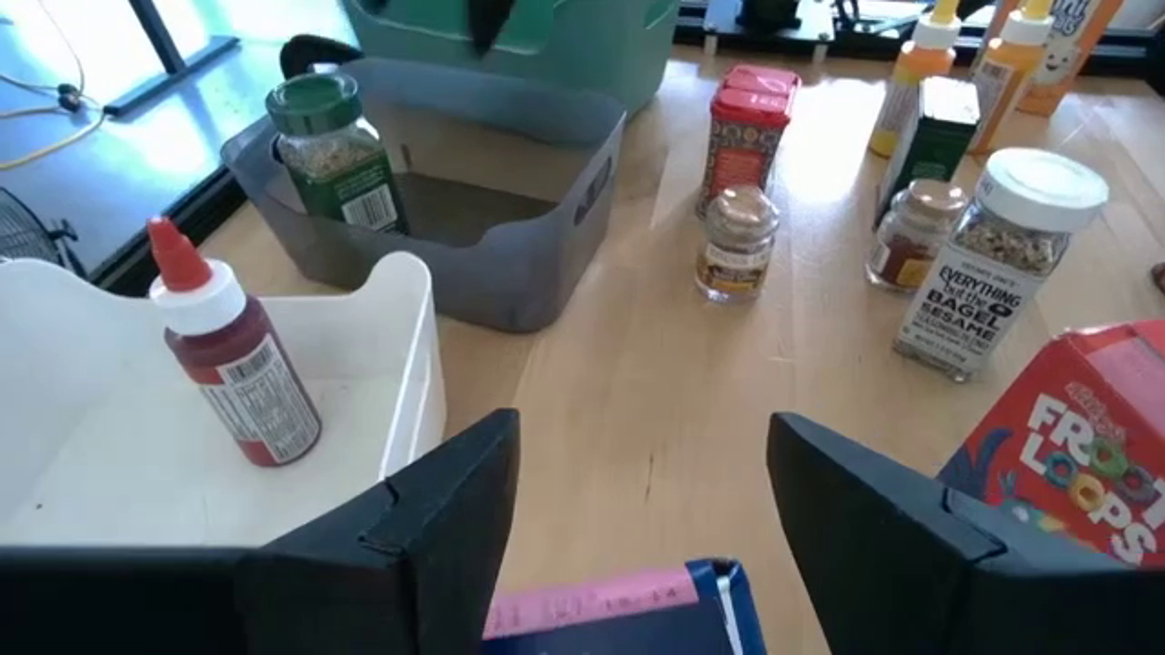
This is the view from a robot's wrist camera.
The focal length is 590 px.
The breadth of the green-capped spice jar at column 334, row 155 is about 5 cm.
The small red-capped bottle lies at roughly 22 cm from the camera.
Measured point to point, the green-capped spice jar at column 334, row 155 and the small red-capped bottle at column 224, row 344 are 13 cm apart.
